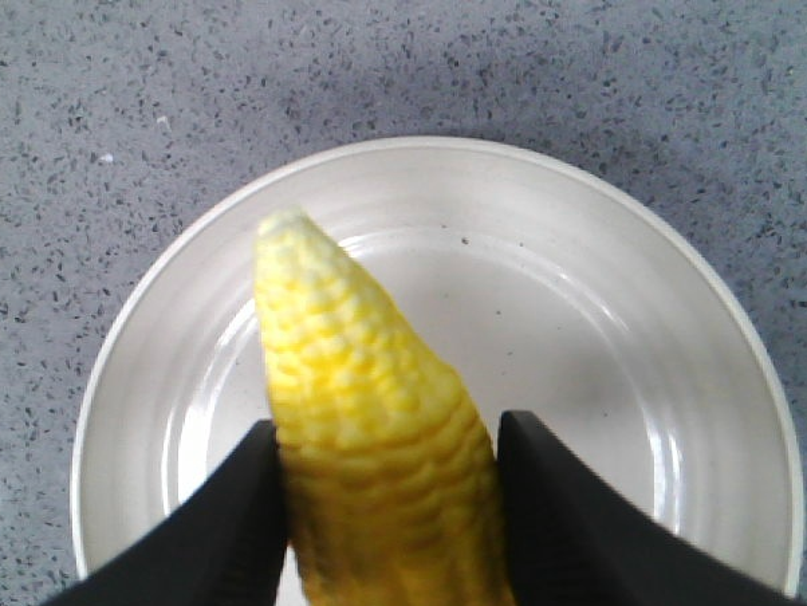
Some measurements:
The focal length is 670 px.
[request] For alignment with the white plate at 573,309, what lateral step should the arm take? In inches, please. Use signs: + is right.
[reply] 2.1
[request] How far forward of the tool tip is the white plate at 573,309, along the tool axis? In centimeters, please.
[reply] 7.7
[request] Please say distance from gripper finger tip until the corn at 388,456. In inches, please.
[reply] 0.8
